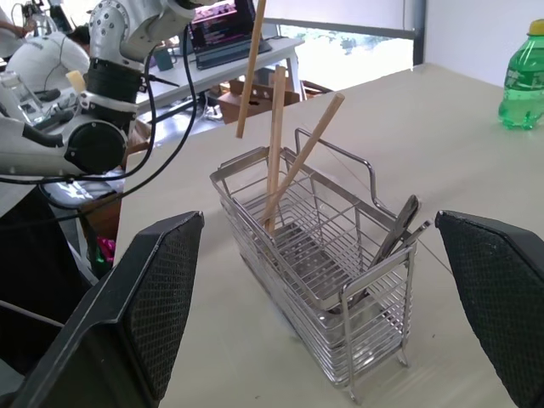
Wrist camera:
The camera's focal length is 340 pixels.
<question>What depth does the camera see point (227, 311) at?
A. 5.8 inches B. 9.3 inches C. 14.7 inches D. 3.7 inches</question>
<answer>C.</answer>
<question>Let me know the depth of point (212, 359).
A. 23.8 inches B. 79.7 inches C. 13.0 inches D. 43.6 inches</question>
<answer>C.</answer>
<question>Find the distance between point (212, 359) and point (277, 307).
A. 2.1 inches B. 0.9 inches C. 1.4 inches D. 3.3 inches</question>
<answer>D.</answer>
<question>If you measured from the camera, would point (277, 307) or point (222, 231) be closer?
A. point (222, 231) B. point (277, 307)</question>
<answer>B.</answer>
